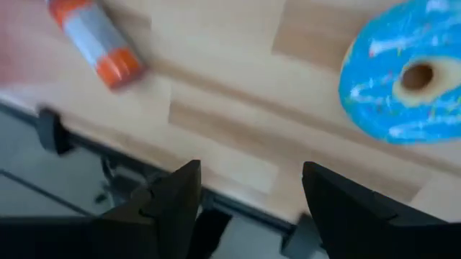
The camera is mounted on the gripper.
- Report the blue-iced donut's offset above or below the gripper's aim line in the end effector's frame. Give it in m.
= up 0.036
- For a straight-on approach to the orange-capped bottle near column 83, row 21, what lateral and vertical repositioning does the gripper need first? Give it in m.
= left 0.120, up 0.071
- In the approach direction, what's the distance between the fingertips and the orange-capped bottle? Give it in m. Just the number.
= 0.093
- Must the end effector translate rightward to align with the blue-iced donut? Write 1 for yes and 0 for no.
= 1
